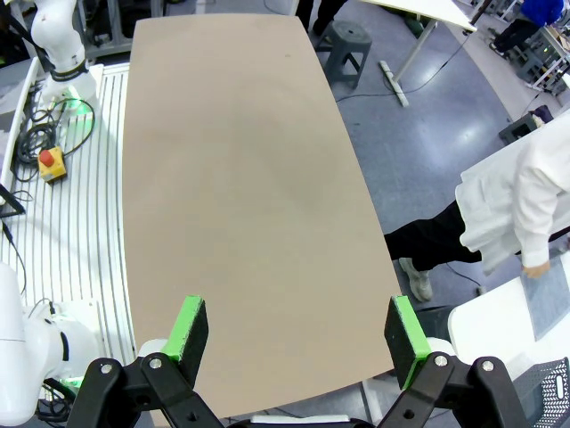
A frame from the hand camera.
| nearer to lens (point column 401, row 40 / point column 392, row 167) | point column 392, row 167 |
| nearer to lens (point column 492, row 90 / point column 59, row 258) | point column 59, row 258 |
| nearer to lens (point column 157, row 133 / point column 542, row 99) | point column 157, row 133 |
| point-to-point distance point column 157, row 133–point column 492, row 90 (feet) | 11.8 |
| camera depth of point column 535, row 383 (feet) | 2.0 |
| direct distance point column 392, row 167–point column 542, row 99 (feet) | 11.3 |
| point column 535, row 383 / point column 401, row 40 distance (feet) | 10.3 |
